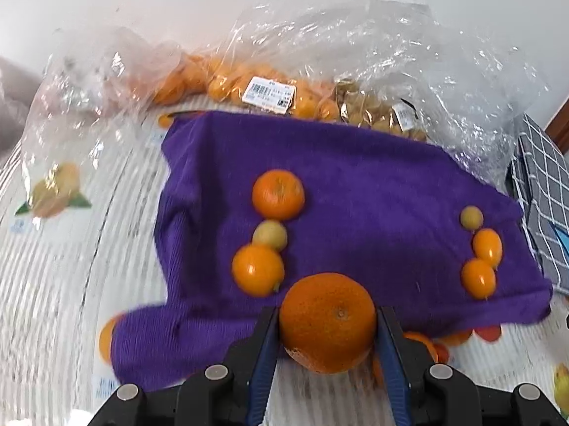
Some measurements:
Input: From the camera's perspective, is 'to the left of the small green fruit located at column 471, row 217' a wrong description of where the orange located at column 258, row 269 is?
Output: No.
Input: Would the claim 'the small green fruit located at column 471, row 217 sits to the left of the small yellow-green fruit located at column 271, row 234 from the camera's view' be a mistake?
Output: Yes.
Input: Subtracting the camera distance of the large rough-skinned mandarin located at column 326, row 329 from that of the small yellow-green fruit located at column 271, row 234, is the result positive or negative?
Output: Positive.
Input: A rangefinder aimed at the large rough-skinned mandarin located at column 326, row 329 accidentally measured the small green fruit located at column 471, row 217 instead. Is the resulting reading for the large rough-skinned mandarin located at column 326, row 329 too high or too low?
Output: Too high.
